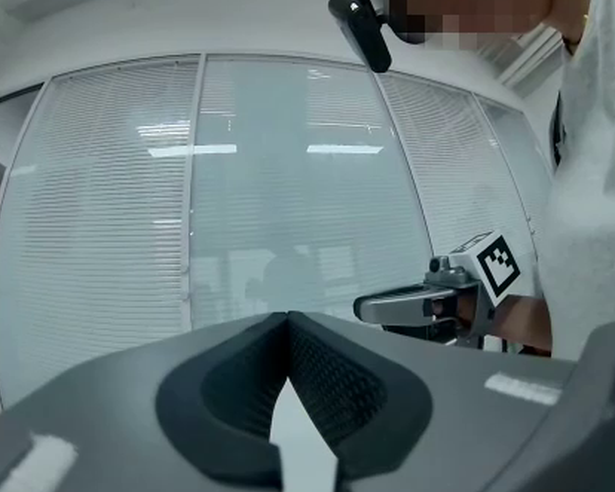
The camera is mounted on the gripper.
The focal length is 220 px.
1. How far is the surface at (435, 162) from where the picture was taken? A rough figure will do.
1164 millimetres
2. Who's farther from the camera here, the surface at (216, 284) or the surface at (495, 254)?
the surface at (216, 284)
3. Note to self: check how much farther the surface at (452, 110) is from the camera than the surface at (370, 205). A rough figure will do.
328 millimetres
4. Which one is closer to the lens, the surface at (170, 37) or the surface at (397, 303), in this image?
the surface at (397, 303)
